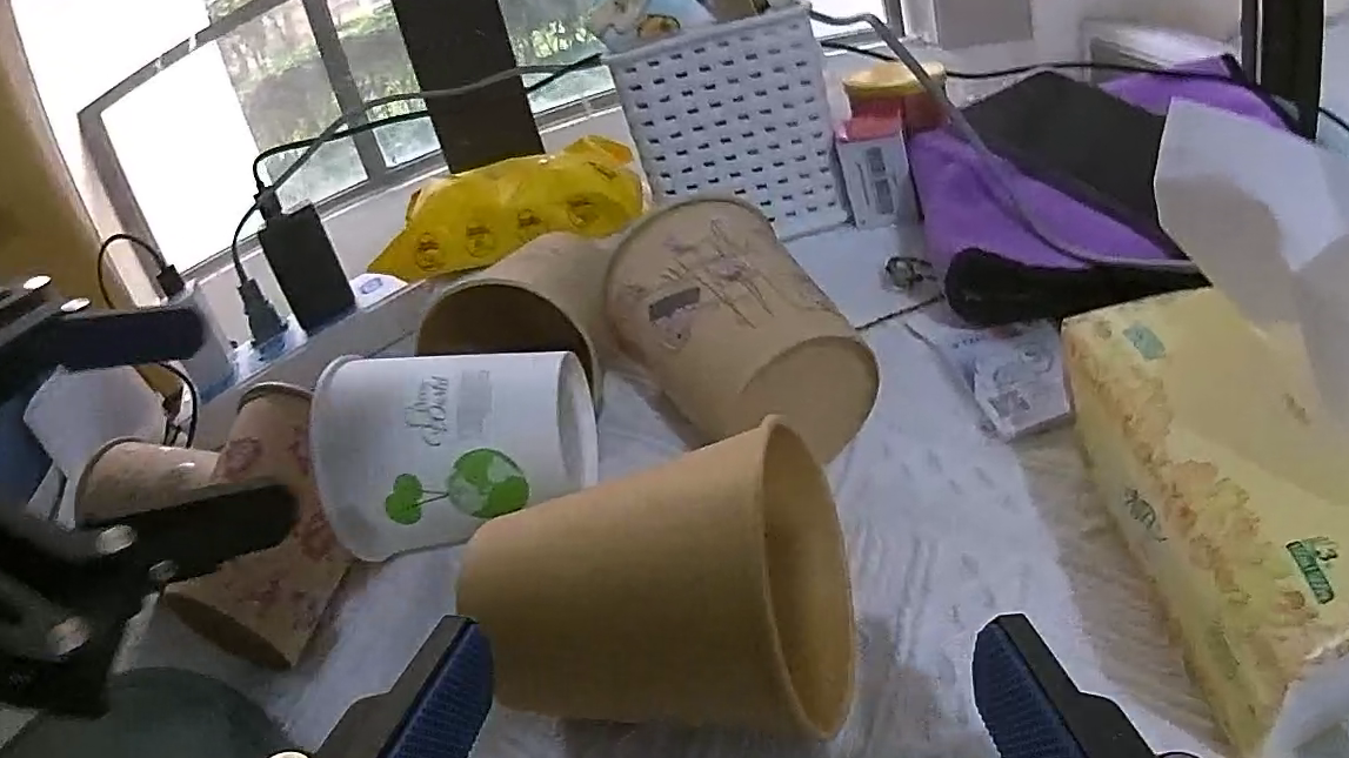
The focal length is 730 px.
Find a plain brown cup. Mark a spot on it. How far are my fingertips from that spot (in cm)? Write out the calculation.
Where the fingertips would meet: at (741, 629), depth ≈ 12.9 cm
Plain brown cup: at (673, 583), depth ≈ 13.0 cm
Forward = object depth - fingertip depth = 13.0 - 12.9 = 0.1 cm
Right of the fingertips ≈ -1.2 cm
Down from the fingertips ≈ -0.8 cm
Total distance = √(forward² + right² + down²) = √(0.1² + (-1.2)² + (-0.8)²) = 1.4 cm
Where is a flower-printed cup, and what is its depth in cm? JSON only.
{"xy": [272, 583], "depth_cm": 19.0}
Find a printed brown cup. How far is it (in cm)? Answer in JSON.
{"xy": [730, 313], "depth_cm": 20.2}
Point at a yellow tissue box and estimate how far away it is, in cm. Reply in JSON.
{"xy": [1271, 503], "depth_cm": 11.3}
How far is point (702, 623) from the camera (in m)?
0.127
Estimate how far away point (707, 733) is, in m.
0.162
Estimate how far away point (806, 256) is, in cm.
32.9
